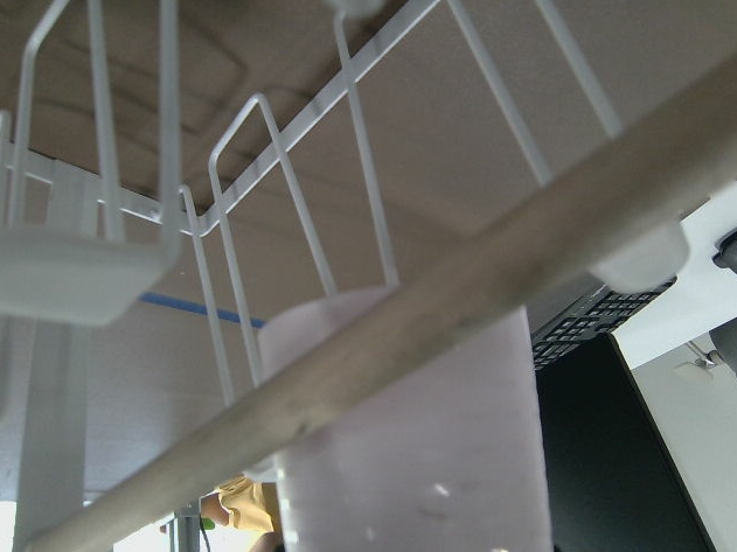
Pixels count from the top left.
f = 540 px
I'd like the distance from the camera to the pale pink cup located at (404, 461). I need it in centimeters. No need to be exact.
The camera is 10 centimeters from the pale pink cup located at (404, 461).
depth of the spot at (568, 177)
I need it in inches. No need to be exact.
The camera is 3 inches from the spot at (568, 177).
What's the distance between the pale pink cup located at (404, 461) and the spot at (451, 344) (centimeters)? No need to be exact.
3 centimeters
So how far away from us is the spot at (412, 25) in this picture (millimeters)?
Close to 218 millimeters.
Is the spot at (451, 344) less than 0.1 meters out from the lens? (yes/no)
yes
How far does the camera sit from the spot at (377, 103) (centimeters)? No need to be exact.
I'd say 26 centimeters.
